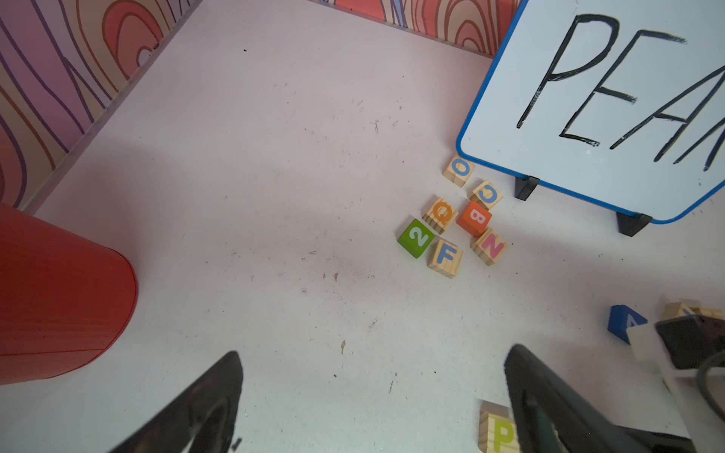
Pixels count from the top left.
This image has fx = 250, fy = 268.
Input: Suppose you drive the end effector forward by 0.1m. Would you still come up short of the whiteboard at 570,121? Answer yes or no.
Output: yes
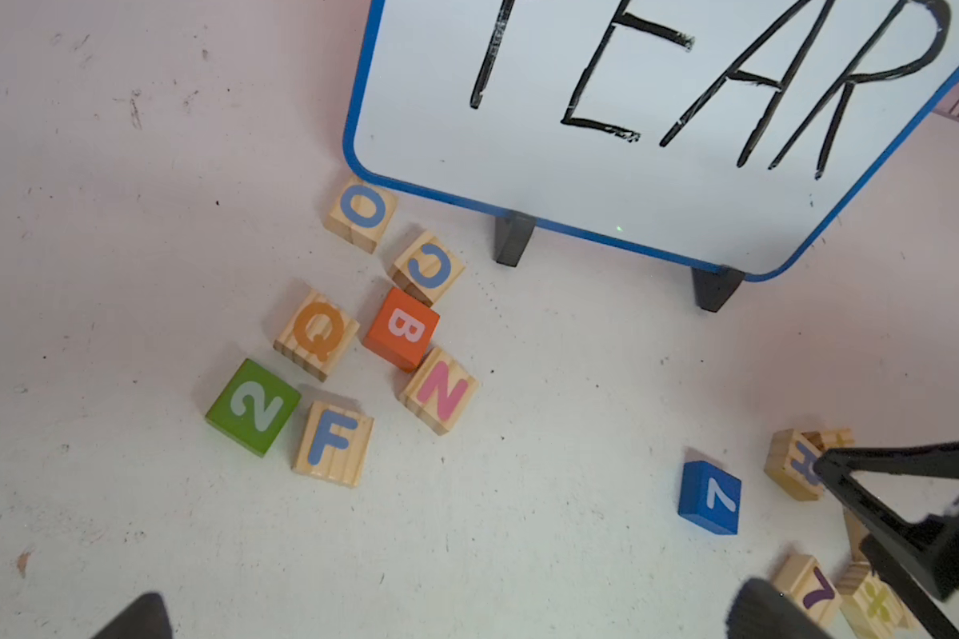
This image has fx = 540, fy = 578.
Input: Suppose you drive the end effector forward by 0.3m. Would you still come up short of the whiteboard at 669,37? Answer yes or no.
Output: no
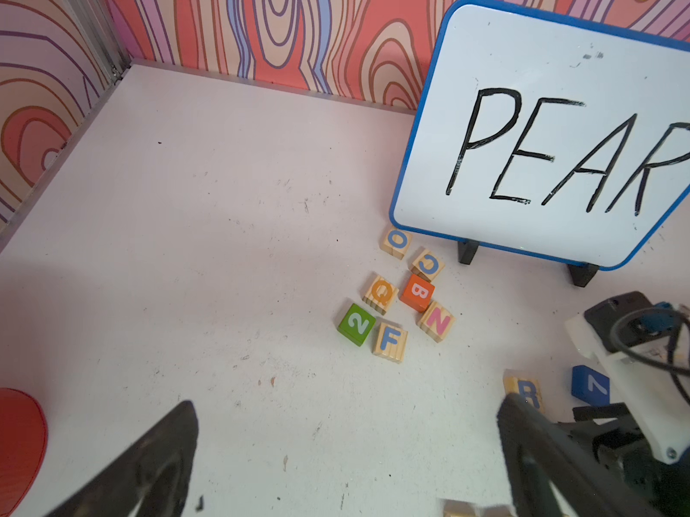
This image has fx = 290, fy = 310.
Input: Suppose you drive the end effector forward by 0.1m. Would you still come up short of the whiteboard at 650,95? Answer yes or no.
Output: yes
